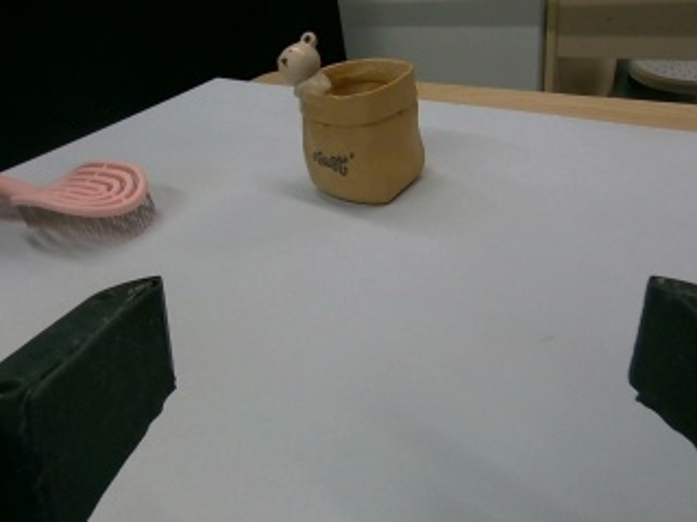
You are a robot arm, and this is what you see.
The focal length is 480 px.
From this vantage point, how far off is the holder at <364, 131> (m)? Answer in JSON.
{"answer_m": 0.288}

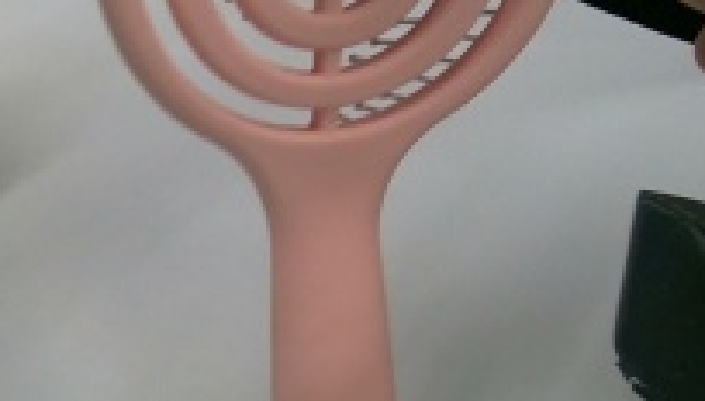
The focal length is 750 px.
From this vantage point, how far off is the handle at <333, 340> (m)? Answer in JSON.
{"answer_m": 0.122}

